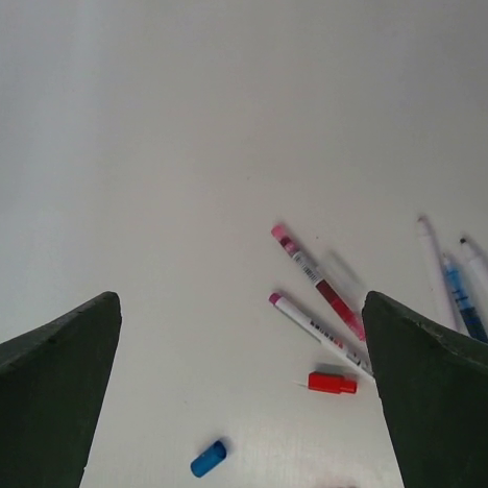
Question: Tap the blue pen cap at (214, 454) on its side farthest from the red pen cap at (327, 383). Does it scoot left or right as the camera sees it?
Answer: right

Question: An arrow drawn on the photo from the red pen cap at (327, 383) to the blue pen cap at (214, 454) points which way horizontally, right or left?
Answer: left

